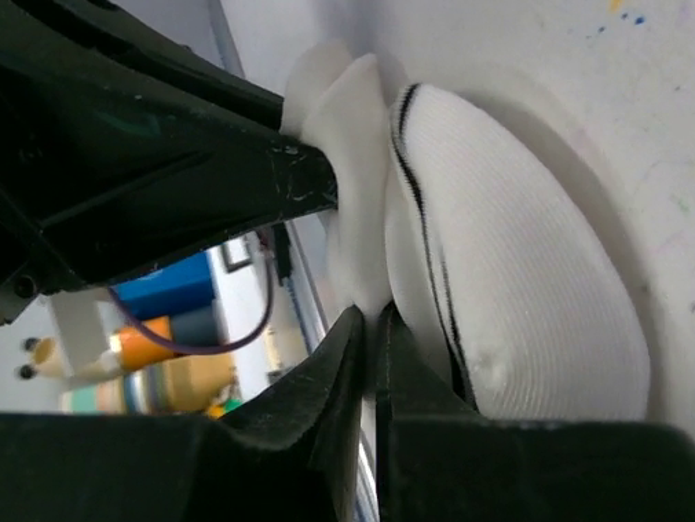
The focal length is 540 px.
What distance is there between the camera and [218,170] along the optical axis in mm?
141

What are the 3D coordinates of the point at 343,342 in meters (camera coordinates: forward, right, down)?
(0.113, -0.001, 0.017)

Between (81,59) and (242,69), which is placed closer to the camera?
(81,59)

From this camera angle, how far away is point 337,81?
12.9cm

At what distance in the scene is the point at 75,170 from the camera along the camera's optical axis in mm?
150

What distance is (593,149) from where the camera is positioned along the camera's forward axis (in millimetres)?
66

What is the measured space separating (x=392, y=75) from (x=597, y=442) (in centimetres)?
11.0

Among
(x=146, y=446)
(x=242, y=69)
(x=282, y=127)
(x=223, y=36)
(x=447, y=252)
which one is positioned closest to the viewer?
(x=146, y=446)

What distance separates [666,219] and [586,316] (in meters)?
0.018

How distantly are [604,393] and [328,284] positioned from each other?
0.740ft

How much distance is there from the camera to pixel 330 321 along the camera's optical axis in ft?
1.012

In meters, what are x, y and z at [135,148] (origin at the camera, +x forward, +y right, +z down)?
(0.141, -0.053, -0.029)

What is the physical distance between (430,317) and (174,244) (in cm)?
7.7

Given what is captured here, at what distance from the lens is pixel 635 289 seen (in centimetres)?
6.4

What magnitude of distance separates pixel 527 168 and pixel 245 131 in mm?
77

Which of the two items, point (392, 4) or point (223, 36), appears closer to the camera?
point (392, 4)

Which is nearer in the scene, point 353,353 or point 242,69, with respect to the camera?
point 353,353

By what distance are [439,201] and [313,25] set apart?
4.97 inches

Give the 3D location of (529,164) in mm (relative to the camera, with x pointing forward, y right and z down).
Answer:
(77, 27, -14)

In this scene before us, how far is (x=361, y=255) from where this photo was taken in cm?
13.6

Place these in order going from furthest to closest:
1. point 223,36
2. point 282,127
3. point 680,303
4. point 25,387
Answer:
point 25,387
point 223,36
point 282,127
point 680,303

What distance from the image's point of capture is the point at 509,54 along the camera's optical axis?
79 mm

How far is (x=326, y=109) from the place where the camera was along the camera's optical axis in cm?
12.8
